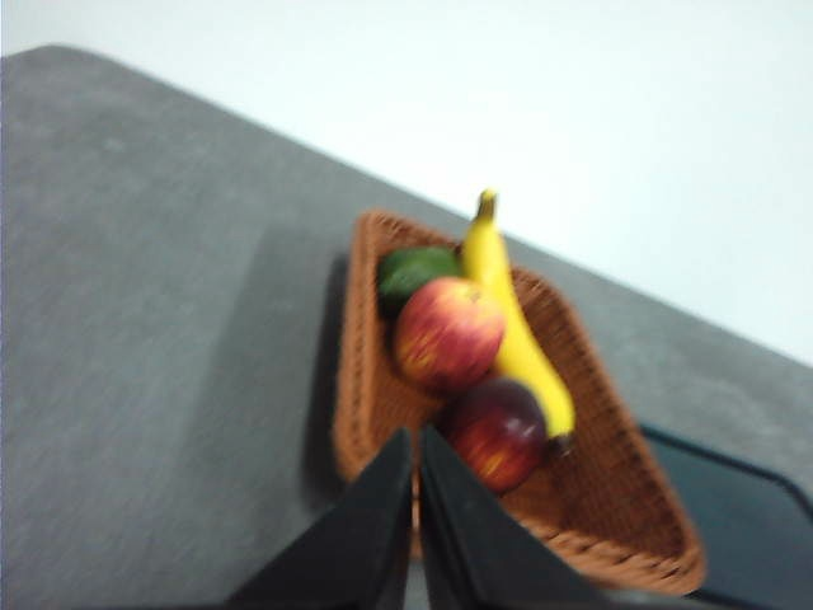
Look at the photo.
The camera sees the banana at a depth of 41.5 cm.
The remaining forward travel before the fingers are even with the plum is 14.9 cm.
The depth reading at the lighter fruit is 35.0 cm.
